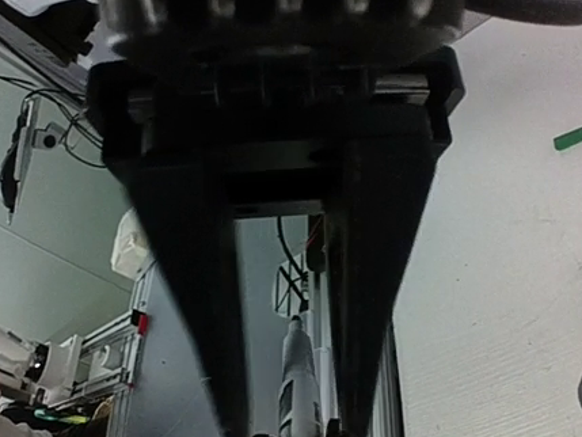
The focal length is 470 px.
Between the spot at (59, 106) and the spot at (560, 350), the object deeper in the scene is the spot at (59, 106).
Between the spot at (45, 345) and the spot at (539, 193), the object deeper in the scene is the spot at (45, 345).
Between the spot at (413, 379) and the spot at (544, 27), the object deeper in the scene is the spot at (544, 27).
The spot at (491, 171) appears at a camera distance of 43.2 cm.
Going straight from the spot at (413, 379) to the spot at (544, 27) covers 41.4 cm.
